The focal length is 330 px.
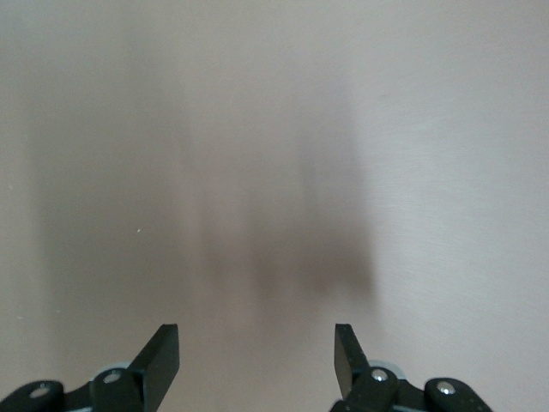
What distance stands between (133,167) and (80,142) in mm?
48

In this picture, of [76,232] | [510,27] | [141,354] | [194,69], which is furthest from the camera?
[76,232]

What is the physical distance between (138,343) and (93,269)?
0.205 ft

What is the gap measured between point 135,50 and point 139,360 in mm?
205

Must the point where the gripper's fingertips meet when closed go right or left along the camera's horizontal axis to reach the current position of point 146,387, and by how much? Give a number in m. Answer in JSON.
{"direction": "left", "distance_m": 0.036}

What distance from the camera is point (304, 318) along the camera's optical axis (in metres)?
0.209

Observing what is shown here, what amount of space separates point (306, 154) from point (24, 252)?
228 mm

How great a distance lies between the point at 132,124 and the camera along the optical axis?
0.231m

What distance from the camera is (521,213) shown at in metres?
0.182

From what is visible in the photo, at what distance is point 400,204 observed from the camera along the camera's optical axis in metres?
0.196

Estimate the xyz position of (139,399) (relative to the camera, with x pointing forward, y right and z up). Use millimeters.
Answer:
(91, -38, -52)

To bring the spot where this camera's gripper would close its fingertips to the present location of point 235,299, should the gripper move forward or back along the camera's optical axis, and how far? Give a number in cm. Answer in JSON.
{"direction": "forward", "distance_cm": 5.4}

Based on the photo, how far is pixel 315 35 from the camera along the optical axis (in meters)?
0.204

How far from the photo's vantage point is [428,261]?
0.193 m

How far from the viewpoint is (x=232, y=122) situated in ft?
0.709

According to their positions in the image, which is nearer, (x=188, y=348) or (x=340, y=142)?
(x=340, y=142)

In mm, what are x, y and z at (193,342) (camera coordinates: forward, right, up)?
(226, -57, -90)

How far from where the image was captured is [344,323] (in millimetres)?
204

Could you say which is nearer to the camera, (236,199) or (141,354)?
(141,354)

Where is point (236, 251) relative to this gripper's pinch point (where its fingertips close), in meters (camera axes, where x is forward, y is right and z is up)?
(0.053, -0.016, 0.035)

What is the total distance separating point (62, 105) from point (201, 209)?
13.4 cm

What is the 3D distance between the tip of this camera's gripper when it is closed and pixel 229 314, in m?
0.060

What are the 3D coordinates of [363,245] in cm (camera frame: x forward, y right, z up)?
(20.1, 5.2, -2.1)

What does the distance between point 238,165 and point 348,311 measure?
0.376ft

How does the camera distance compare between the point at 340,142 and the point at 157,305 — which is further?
the point at 157,305

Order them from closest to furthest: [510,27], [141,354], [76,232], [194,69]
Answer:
[141,354]
[510,27]
[194,69]
[76,232]

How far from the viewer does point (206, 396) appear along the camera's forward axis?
0.225 m
